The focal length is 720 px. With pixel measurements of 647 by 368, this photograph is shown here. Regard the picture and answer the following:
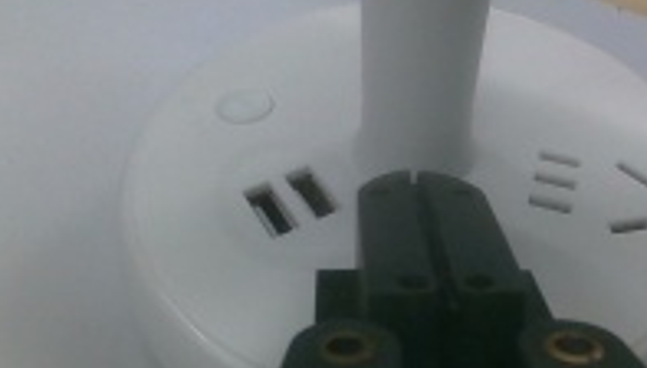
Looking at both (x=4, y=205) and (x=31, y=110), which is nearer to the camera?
(x=4, y=205)

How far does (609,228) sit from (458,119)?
0.034 metres

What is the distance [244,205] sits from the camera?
0.130 meters

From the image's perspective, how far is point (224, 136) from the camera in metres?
0.144

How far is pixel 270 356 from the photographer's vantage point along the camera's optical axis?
103 mm

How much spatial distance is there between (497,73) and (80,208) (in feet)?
0.335

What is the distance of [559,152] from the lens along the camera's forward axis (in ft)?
0.444

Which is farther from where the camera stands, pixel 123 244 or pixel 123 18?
pixel 123 18

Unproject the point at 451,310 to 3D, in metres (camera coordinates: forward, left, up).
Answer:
(0.077, -0.014, -0.014)

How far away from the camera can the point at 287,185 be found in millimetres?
133

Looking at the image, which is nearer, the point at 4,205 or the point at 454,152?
the point at 454,152

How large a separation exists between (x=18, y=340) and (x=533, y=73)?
12.1 cm

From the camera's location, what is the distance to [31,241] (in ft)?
0.545

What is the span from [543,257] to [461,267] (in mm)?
43

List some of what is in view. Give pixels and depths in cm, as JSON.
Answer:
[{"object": "socket slits", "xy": [553, 182], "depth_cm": 13.0}, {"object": "small round button", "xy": [241, 103], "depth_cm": 15.2}]

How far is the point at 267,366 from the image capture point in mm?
100

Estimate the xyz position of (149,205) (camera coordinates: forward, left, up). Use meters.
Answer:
(0.132, 0.032, -0.004)

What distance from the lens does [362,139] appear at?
134 mm
